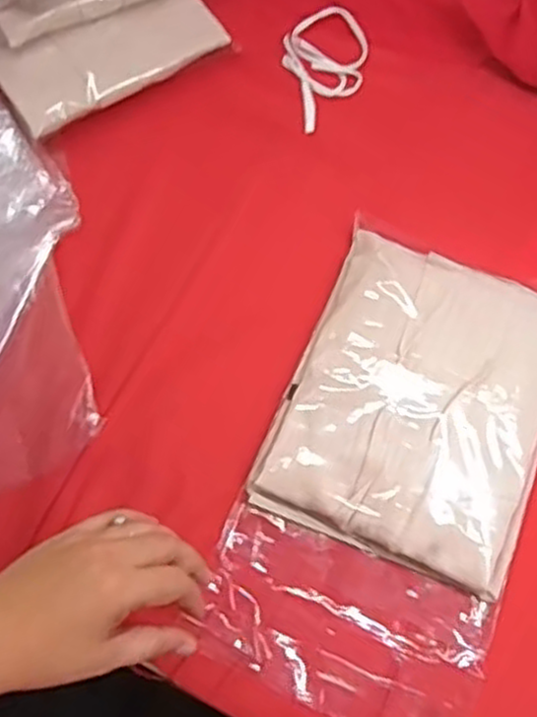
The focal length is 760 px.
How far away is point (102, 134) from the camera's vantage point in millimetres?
707

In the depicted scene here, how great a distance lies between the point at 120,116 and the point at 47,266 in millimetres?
161

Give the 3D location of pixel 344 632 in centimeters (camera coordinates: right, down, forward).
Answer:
(5.9, 20.9, 58.3)

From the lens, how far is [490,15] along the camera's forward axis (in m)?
0.689

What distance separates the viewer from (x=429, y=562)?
22.73 inches

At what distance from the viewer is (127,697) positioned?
4.153ft

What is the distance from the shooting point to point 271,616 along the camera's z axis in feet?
1.935

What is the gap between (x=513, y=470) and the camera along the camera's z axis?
0.594 m

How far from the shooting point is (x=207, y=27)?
2.426ft

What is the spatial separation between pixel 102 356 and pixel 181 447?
0.103 meters

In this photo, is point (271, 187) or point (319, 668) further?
point (271, 187)

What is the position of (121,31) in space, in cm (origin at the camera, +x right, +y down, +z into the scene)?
(-14.0, -31.4, 73.0)

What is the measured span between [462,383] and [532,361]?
6.4 cm

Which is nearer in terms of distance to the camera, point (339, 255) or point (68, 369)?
point (68, 369)

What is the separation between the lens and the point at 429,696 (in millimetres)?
566

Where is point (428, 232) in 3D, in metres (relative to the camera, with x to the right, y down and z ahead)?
(0.150, -0.118, 0.698)

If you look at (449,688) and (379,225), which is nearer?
(449,688)

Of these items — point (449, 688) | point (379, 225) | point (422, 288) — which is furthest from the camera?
point (379, 225)

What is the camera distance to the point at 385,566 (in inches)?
23.23

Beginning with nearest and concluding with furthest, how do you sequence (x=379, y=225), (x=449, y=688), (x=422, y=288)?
1. (x=449, y=688)
2. (x=422, y=288)
3. (x=379, y=225)

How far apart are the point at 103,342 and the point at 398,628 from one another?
332 mm

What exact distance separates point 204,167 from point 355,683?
1.514 feet

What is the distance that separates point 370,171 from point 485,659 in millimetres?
435
